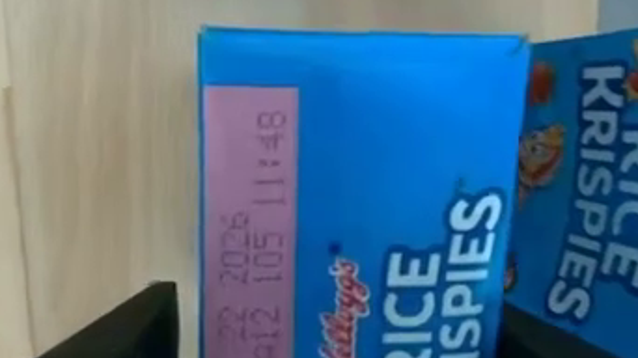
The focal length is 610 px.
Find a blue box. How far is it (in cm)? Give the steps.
Position in the image: (359, 122)
Edge pixels: (202, 278), (500, 278)
Size in the image = 500 - 202 = 298 px
True size ~ 3.9 cm
Distance = focal length * true size / size in the image = 610 * 3.9 / 298 = 8.0 cm
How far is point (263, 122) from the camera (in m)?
0.074
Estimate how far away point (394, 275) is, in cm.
7.8
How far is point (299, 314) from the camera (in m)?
0.079
